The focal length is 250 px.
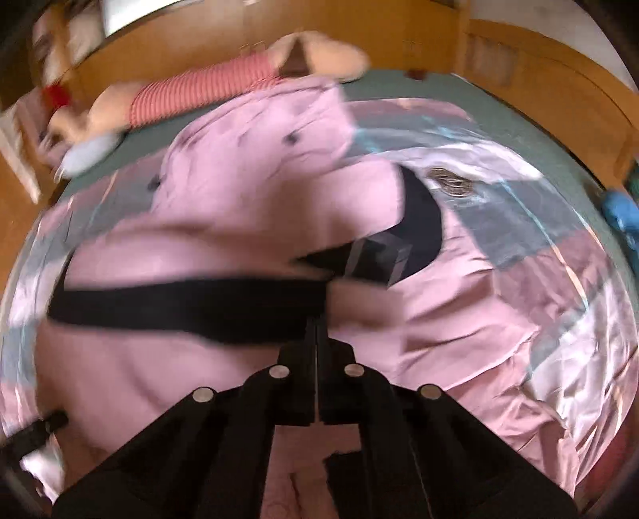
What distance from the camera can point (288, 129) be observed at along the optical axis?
0.865ft

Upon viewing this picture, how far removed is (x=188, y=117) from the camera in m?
0.658

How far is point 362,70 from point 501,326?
90.9 centimetres

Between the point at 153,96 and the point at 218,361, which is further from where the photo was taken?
the point at 153,96

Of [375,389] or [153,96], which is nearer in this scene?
[375,389]

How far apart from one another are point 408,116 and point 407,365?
588 mm

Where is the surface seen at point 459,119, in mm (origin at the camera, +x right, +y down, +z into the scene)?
(406, -400, 522)

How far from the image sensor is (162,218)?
25.5 centimetres

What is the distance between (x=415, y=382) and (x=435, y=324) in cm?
5.0

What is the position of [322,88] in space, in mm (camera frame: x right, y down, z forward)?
(9, -250, 294)

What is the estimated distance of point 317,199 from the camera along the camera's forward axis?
0.749 feet

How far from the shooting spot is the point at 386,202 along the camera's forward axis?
8.62 inches

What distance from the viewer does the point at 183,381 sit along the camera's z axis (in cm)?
13.5

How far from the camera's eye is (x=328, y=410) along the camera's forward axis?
0.206ft

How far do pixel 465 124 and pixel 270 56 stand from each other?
65.3cm

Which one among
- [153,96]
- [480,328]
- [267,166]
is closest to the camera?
[480,328]

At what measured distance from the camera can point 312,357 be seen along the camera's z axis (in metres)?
0.087

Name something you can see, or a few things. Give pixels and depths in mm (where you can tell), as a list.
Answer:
- striped pillow [200, 92]: 619 mm
- belt [180, 304]
